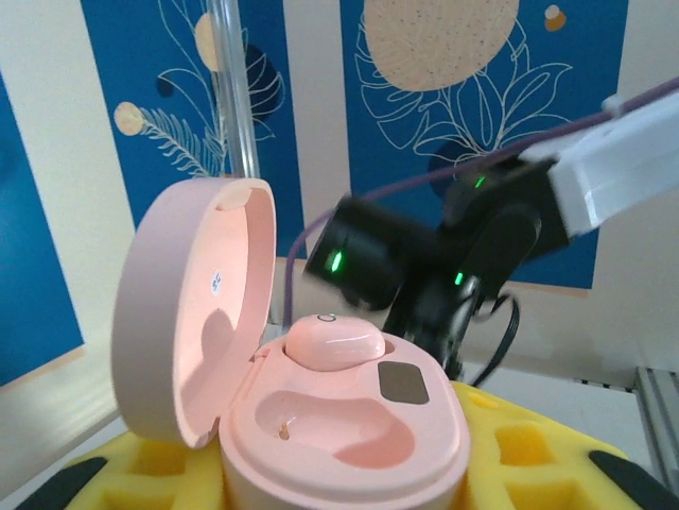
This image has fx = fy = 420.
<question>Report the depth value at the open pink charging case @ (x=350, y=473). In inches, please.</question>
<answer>2.1 in</answer>
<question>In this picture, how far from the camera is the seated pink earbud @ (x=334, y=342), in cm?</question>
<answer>8.3 cm</answer>
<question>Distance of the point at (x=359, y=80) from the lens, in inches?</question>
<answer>28.7 in</answer>
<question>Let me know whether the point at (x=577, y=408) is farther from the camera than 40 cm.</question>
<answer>yes</answer>
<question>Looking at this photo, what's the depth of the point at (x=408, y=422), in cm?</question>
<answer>6.6 cm</answer>
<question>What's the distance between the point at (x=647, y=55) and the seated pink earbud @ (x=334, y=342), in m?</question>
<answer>0.677 m</answer>
